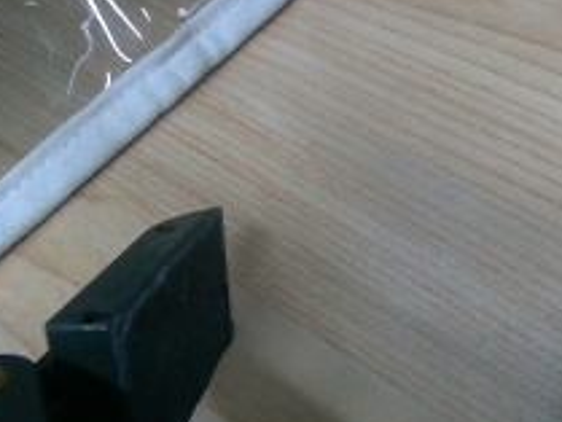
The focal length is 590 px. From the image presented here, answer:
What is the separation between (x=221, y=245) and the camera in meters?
0.092

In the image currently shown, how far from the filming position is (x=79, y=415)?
0.066 metres

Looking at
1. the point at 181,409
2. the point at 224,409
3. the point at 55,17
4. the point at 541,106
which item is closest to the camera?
the point at 181,409

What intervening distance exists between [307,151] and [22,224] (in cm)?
5.8

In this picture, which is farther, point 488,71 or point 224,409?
point 488,71

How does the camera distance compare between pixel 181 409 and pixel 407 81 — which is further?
pixel 407 81

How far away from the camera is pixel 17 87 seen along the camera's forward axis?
144 mm

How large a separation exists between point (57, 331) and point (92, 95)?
86 millimetres

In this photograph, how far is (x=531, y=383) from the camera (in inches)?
3.71

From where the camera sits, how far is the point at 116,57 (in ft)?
0.475

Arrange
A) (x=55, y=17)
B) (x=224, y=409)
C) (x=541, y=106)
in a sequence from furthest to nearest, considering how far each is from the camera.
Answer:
(x=55, y=17) > (x=541, y=106) > (x=224, y=409)

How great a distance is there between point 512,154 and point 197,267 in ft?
0.234

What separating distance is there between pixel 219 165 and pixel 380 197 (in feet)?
0.113

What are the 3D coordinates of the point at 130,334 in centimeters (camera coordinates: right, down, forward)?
(-1.6, 1.3, 6.6)

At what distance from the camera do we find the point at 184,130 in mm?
132

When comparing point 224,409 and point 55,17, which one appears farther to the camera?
point 55,17

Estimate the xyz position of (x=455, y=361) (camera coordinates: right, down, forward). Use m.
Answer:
(0.031, 0.026, 0.098)

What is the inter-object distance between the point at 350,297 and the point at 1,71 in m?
0.099

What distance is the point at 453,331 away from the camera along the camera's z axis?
0.331 feet

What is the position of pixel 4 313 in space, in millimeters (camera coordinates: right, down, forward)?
(-50, 19, 117)

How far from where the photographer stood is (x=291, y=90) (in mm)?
134

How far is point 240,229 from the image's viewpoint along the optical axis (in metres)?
0.118
